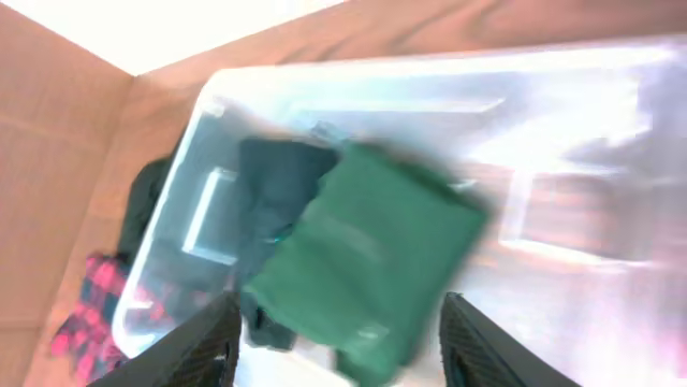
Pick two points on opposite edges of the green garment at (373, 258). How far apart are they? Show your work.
Physical size ≈ 17.8 cm
Endpoints: (315, 341), (434, 175)
Size in pixels = √((434 - 315)² + (341 - 175)²) = 204 px
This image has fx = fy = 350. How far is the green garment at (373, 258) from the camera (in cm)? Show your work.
Distance from the camera = focal length × physical size / size in pixels = 350 × 17.8 / 204 = 30.5 cm
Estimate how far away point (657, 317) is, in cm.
22.6
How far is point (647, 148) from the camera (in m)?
0.20
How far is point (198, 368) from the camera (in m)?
0.07
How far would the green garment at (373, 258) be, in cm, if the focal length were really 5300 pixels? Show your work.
Distance from the camera = focal length × physical size / size in pixels = 5300 × 17.8 / 204 = 462.5 cm
